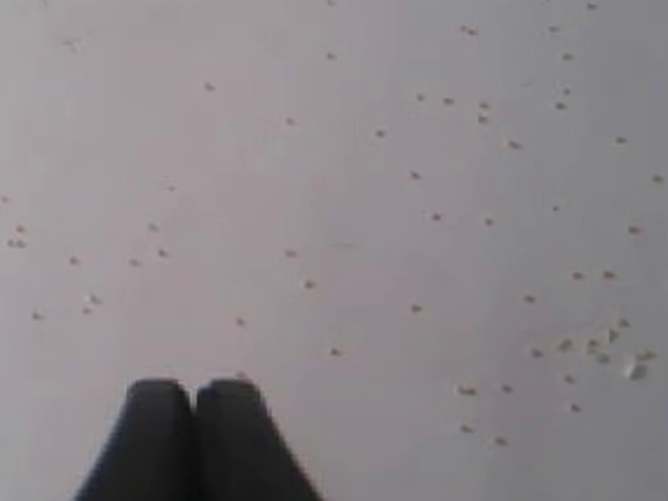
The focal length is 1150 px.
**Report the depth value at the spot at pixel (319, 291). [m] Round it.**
The camera is 0.30 metres from the spot at pixel (319, 291).

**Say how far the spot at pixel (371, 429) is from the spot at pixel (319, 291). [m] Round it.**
Somewhere around 0.04 metres.

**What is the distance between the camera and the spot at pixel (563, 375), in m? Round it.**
The camera is 0.30 metres from the spot at pixel (563, 375).

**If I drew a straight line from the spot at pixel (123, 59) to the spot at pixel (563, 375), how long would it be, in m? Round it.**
Just about 0.14 metres.

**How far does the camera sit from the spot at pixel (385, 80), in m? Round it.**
About 0.30 metres.

